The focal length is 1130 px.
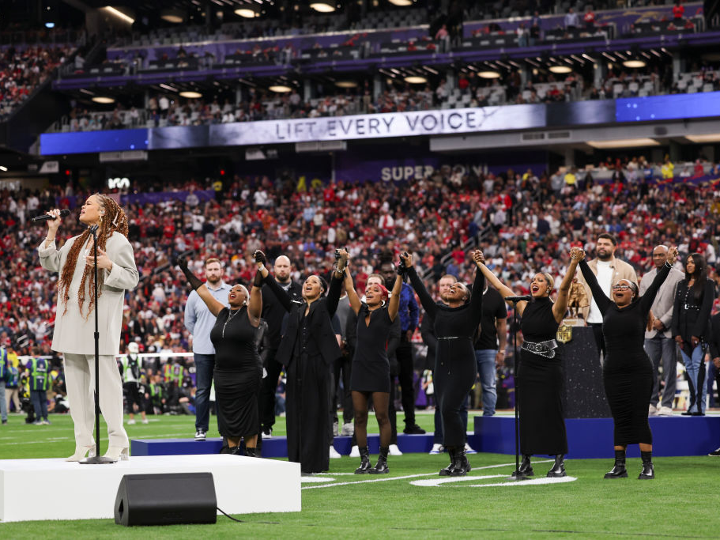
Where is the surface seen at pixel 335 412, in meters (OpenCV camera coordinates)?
(-0.28, 1.63, 12.88)

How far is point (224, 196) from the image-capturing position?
4312 centimetres

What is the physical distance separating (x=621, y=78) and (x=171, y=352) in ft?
68.8

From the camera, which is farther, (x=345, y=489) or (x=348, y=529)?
(x=345, y=489)

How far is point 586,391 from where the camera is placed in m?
13.3

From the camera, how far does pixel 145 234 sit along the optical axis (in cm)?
3970

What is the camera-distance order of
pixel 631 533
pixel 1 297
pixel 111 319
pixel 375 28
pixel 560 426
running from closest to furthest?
pixel 631 533 → pixel 111 319 → pixel 560 426 → pixel 1 297 → pixel 375 28

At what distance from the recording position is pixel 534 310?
10.4 meters

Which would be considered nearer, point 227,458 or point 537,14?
point 227,458

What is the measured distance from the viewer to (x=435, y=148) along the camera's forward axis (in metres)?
40.8

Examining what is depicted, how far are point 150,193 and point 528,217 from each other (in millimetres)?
16289

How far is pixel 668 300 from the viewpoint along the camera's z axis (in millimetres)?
13775

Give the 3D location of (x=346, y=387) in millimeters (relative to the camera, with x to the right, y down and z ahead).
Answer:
(-156, 1367, 13077)

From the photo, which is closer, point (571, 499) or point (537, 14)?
point (571, 499)

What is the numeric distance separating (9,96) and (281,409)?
87.7 feet

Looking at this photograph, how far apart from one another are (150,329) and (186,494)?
23.4m

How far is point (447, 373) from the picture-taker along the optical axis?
10.7 metres

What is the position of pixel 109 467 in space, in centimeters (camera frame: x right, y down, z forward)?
(-173, 136, 776)

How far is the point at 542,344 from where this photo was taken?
34.2ft

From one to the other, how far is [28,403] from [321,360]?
12.6 m

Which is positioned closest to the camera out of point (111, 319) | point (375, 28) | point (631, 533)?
point (631, 533)

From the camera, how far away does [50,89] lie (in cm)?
4501

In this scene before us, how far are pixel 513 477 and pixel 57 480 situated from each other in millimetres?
4519
